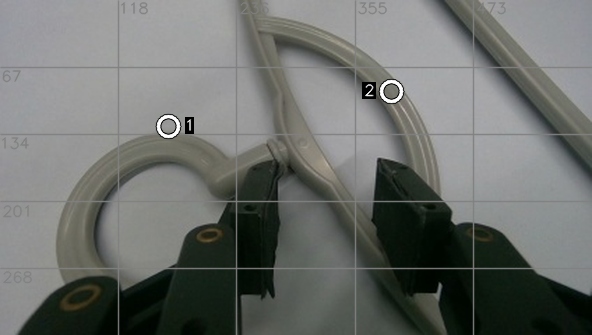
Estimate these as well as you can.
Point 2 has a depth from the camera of 11.7 centimetres.
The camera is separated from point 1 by 11.9 centimetres.
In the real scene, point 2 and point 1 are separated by 8.8 centimetres, point to point.
